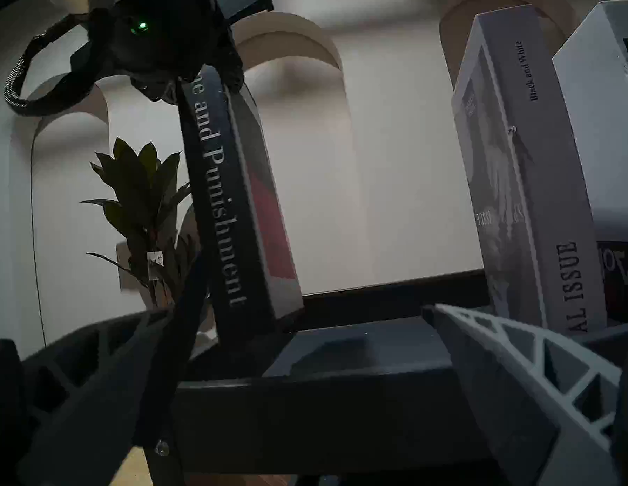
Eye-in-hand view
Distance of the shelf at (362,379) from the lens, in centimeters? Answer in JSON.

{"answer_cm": 18.5}

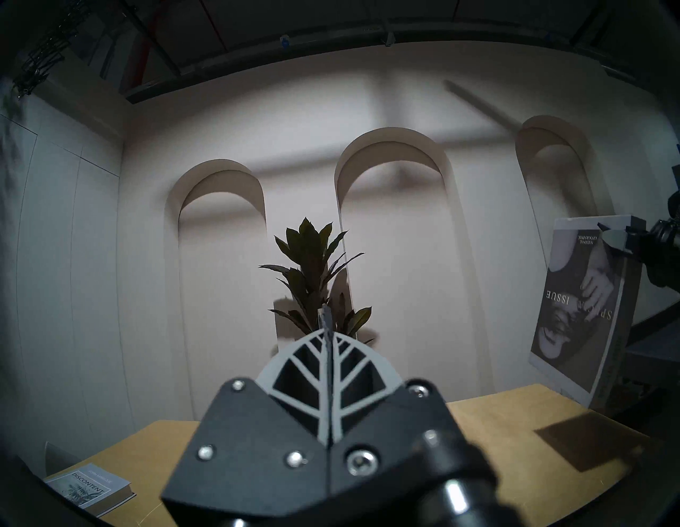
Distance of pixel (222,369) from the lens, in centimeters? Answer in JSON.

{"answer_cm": 179.1}

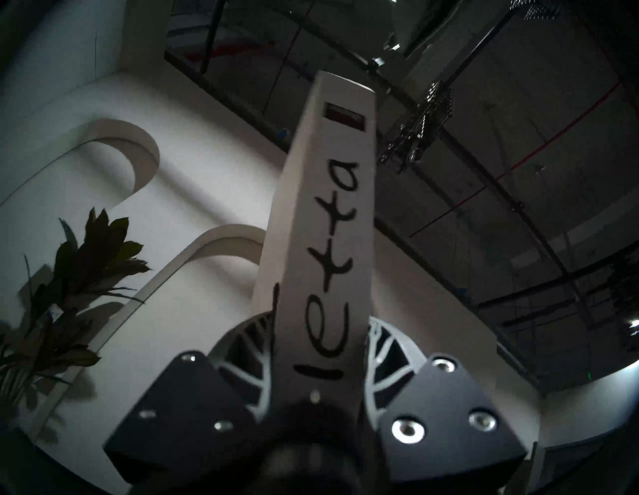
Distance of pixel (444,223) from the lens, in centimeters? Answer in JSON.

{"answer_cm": 394.6}

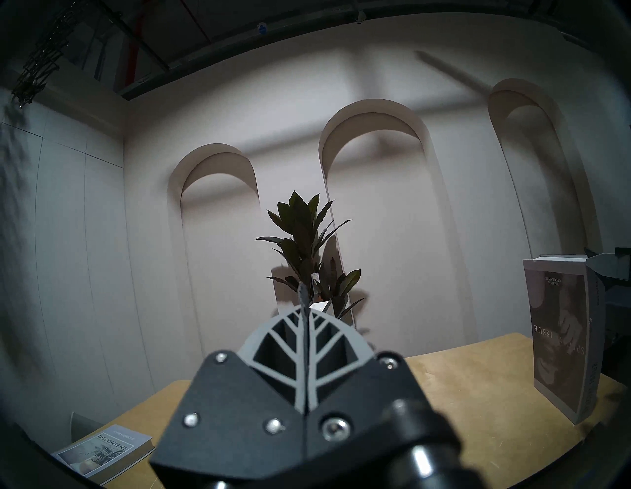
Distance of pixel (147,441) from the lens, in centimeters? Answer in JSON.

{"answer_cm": 40.9}

